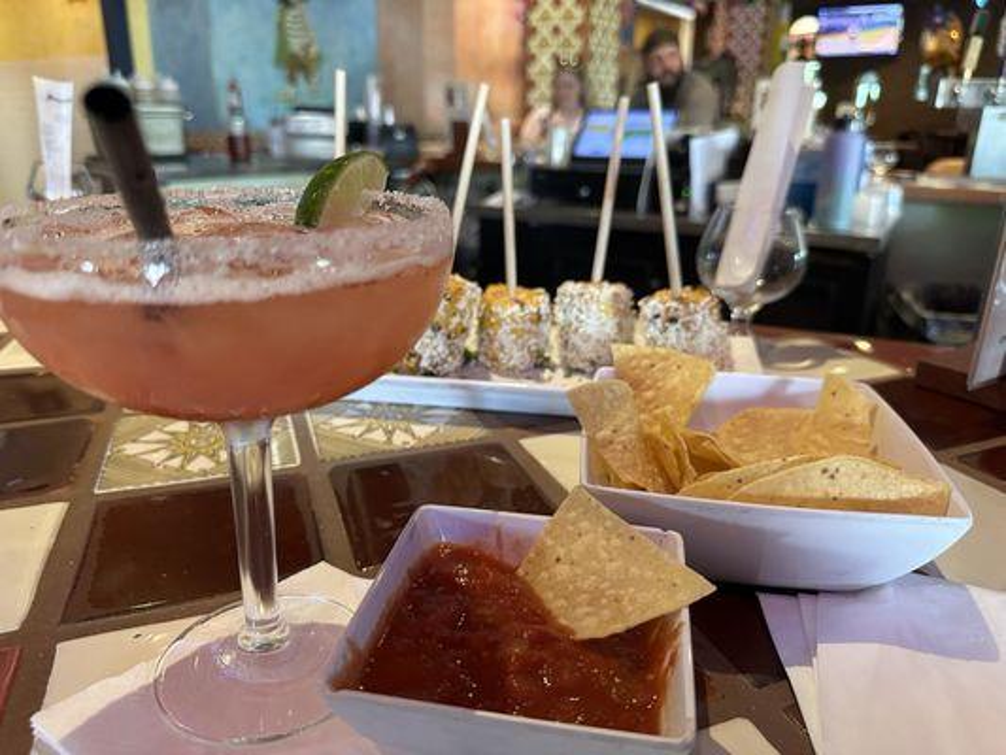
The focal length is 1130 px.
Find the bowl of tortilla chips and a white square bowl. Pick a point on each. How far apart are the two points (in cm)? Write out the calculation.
Bowl of tortilla chips: pixel (765, 470), depth ≈ 42.9 cm
White square bowl: pixel (791, 527), depth ≈ 40.4 cm
Gap in the image plane ≈ 1.9 cm
Depth gap = 42.9 − 40.4 = 2.5 cm
Distance = √(gap in the image plane² + depth gap²) = √(1.9² + 2.5²) = 3.1 cm
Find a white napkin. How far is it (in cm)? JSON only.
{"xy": [767, 178], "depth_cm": 71.5}
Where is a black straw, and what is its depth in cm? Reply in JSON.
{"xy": [127, 159], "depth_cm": 30.2}
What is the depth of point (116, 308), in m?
0.328
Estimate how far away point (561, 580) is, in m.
0.389
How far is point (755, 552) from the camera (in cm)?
41.4
